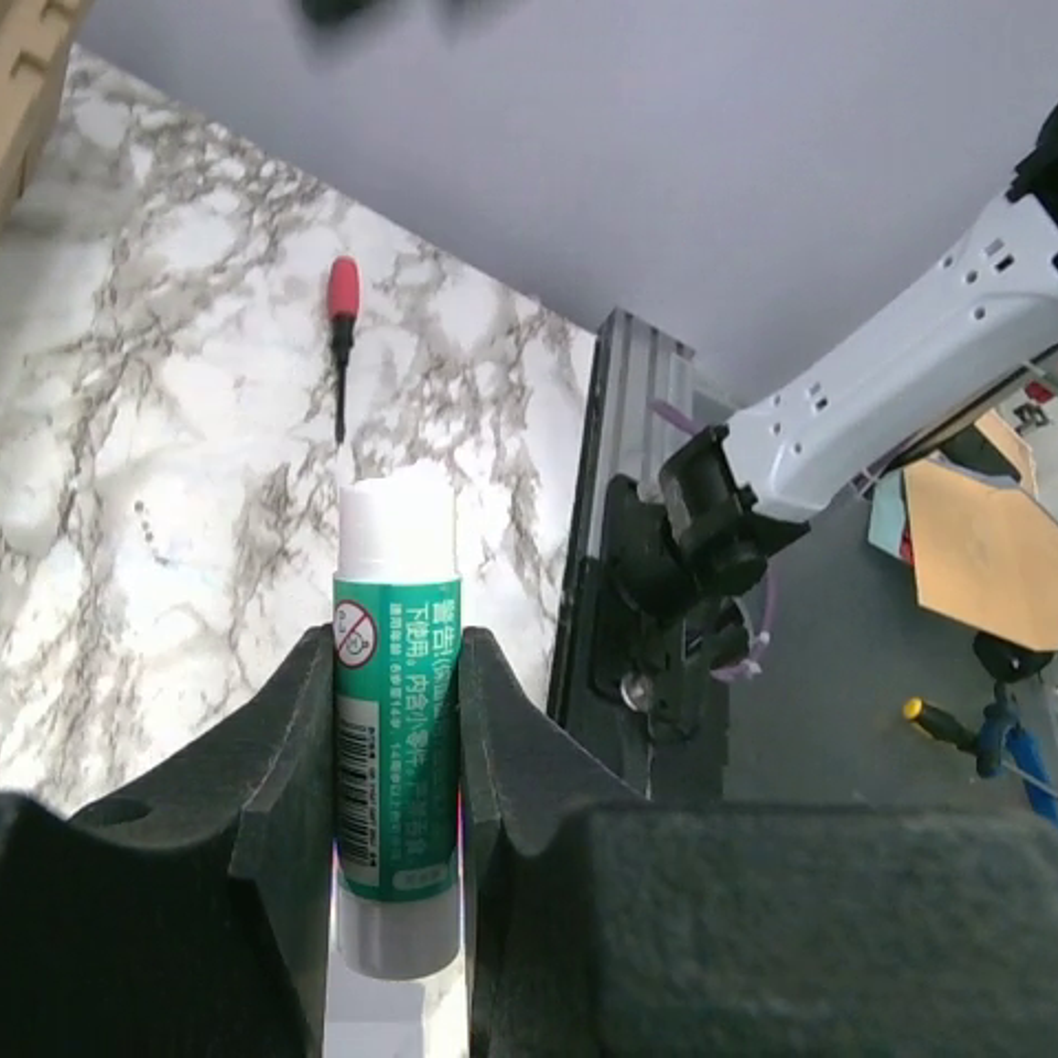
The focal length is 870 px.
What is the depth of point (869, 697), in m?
0.690
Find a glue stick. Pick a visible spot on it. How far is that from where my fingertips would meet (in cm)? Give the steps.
Where the fingertips would meet: pixel (402, 649), depth ≈ 14.9 cm
Glue stick: pixel (397, 627), depth ≈ 12.2 cm
Forward = object depth - fingertip depth = 12.2 - 14.9 = -2.7 cm
Right of the fingertips ≈ 0.1 cm
Down from the fingertips ≈ -0.6 cm
Total distance = √(forward² + right² + down²) = √((-2.7)² + 0.1² + (-0.6)²) = 2.8 cm
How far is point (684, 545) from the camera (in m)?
0.535
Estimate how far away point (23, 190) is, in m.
0.566
